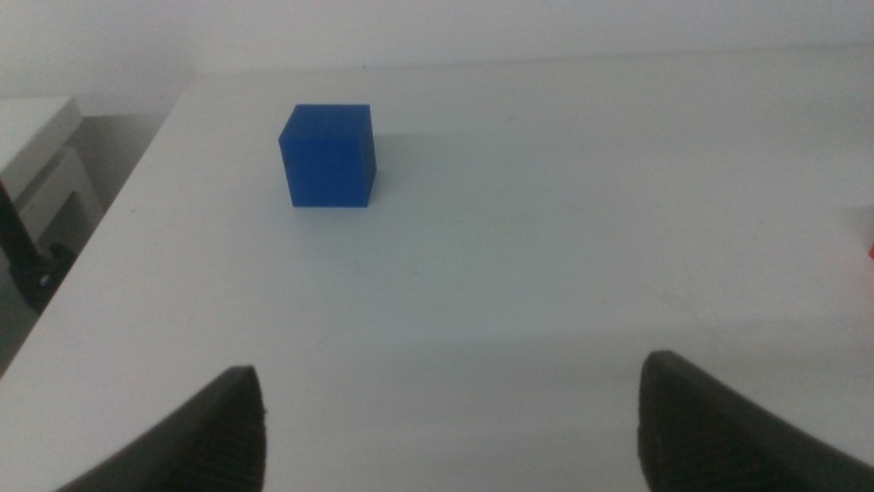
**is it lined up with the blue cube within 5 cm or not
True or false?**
false

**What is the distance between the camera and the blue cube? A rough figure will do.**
36 cm

